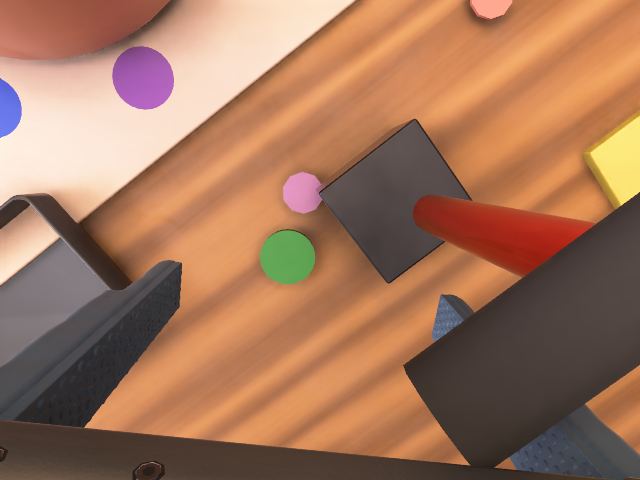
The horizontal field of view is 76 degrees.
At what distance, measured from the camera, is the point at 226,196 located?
32.4cm

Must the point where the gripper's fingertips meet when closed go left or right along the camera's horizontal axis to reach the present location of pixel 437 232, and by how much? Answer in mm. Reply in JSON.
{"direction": "right", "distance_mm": 56}

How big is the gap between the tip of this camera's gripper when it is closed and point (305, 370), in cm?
16.8

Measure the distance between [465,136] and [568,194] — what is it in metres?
0.102

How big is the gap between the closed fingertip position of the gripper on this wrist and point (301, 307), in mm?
139

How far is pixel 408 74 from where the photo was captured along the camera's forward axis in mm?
316

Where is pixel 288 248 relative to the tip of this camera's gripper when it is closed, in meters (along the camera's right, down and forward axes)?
(-0.020, -0.024, 0.119)

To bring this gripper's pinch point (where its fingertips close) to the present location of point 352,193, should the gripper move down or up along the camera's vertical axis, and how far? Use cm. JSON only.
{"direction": "up", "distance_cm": 6.1}

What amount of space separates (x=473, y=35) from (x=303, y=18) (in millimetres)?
131

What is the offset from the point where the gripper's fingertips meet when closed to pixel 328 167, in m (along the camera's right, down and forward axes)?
(0.011, -0.088, 0.118)

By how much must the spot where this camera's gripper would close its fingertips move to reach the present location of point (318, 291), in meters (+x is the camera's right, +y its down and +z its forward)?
(0.003, 0.013, 0.135)

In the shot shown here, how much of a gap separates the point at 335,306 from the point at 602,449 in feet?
0.820

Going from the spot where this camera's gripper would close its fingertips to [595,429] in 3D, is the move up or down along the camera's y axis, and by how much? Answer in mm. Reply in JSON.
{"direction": "down", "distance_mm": 20}

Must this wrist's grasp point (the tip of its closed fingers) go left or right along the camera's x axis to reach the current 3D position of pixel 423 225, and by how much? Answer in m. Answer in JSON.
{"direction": "right", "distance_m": 0.055}

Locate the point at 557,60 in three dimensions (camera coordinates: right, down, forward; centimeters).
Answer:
(18.7, -14.1, 32.1)

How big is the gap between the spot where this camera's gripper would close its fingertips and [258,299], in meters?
0.142

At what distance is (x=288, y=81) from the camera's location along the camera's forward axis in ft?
1.023

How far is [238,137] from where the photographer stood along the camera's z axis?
12.46 inches

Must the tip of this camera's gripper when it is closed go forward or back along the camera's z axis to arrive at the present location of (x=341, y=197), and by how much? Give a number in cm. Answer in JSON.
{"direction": "forward", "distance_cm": 6.3}

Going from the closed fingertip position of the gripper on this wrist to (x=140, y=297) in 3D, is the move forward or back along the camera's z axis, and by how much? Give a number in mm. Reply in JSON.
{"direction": "back", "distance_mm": 53}
